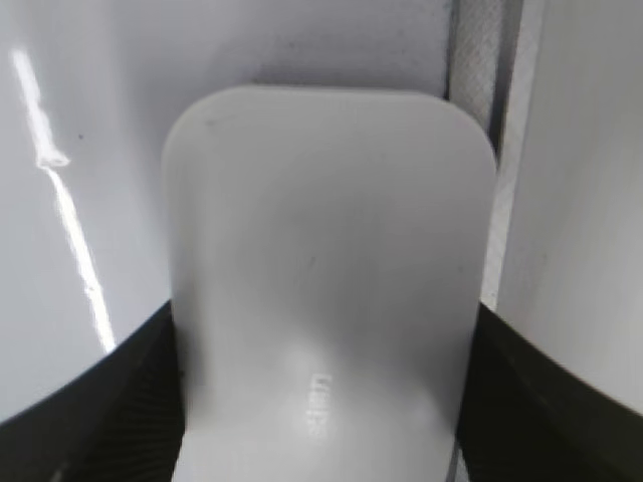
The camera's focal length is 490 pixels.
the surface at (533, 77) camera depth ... 11 cm
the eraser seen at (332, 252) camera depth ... 9 cm
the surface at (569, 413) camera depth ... 7 cm
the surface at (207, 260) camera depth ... 9 cm
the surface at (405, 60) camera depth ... 11 cm
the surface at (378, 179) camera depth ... 9 cm
